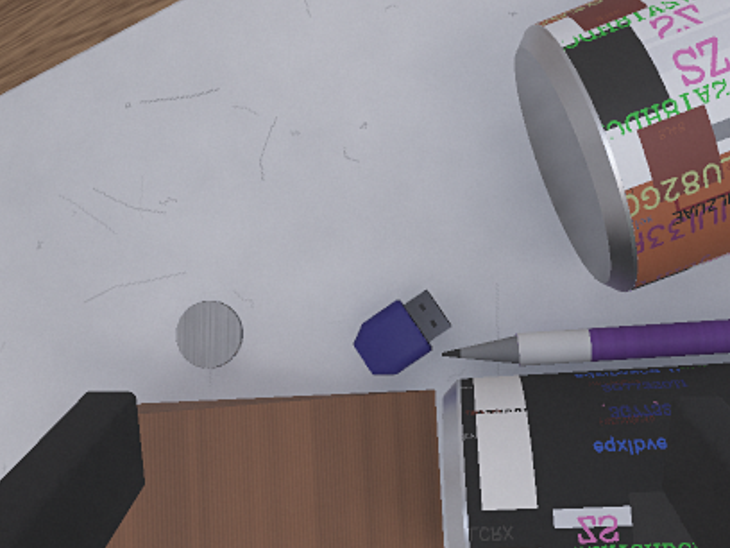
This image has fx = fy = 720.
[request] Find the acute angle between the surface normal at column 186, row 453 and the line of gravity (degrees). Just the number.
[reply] 20
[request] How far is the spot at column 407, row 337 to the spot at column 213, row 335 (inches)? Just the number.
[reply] 2.5
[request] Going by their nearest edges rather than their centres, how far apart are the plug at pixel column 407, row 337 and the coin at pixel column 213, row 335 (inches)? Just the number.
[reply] 1.5
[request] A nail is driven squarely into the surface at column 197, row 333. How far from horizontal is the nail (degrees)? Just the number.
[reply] 90
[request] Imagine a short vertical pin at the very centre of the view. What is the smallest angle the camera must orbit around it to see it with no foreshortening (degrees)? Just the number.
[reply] 81
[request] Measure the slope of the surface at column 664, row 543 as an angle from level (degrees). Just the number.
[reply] 3
